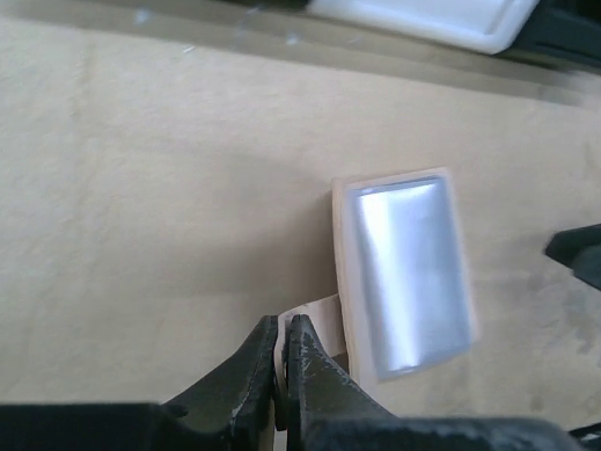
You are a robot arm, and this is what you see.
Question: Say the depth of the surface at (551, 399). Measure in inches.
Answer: Estimated at 11.5 inches.

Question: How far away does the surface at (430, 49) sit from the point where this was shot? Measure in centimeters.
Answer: About 26.8 centimeters from the camera.

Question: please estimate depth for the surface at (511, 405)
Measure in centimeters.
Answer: I'd say 27.7 centimeters.

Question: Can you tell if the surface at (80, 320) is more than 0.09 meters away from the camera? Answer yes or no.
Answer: Yes

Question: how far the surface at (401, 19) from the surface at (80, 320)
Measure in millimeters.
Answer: Best guess: 196 millimeters.

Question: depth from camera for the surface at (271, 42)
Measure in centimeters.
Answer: About 22.4 centimeters.

